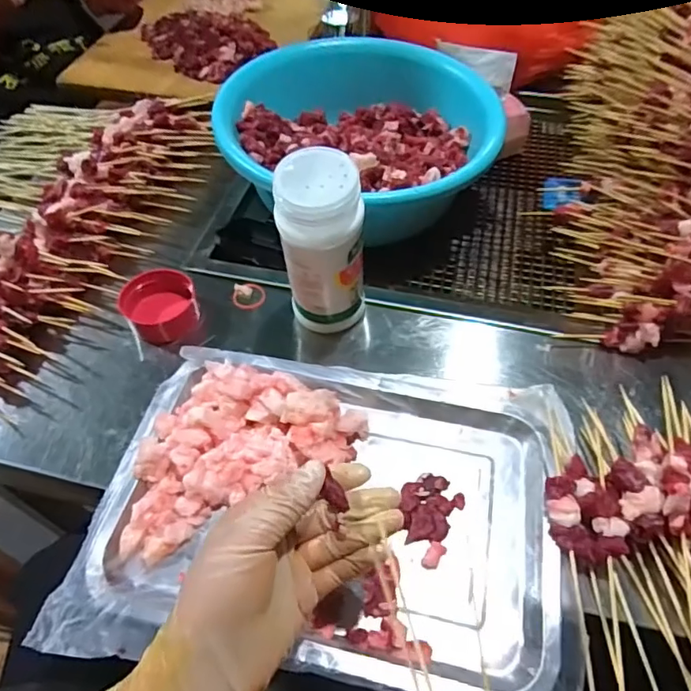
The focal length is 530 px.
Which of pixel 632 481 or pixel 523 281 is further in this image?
pixel 523 281

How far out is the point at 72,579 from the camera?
0.342m

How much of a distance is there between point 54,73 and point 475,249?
666 millimetres

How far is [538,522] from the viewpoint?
363mm

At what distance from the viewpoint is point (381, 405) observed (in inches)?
16.69

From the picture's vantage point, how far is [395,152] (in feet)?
1.884

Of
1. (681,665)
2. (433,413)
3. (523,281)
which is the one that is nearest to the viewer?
(681,665)

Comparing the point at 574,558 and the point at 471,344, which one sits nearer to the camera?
the point at 574,558

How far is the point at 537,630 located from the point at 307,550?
0.155 m

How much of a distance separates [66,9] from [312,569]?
0.847m

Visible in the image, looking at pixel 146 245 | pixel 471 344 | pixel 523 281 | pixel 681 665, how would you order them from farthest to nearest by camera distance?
pixel 523 281 → pixel 146 245 → pixel 471 344 → pixel 681 665

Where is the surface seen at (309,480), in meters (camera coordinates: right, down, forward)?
(-0.019, 0.071, 0.278)

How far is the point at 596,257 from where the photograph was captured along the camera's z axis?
0.508 metres

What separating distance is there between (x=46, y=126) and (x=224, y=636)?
67.3 centimetres

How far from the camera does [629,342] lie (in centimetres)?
45.0

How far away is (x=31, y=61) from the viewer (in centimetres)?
75.8

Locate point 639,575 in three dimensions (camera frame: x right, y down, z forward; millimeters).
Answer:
(193, 151, 345)

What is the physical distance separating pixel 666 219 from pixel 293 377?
0.349 m

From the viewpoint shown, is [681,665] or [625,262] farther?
[625,262]

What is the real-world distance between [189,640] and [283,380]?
0.676 feet

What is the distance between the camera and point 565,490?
13.86 inches

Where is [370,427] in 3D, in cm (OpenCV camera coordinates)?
(2.0, 6.5, 41.8)

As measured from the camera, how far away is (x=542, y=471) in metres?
0.383
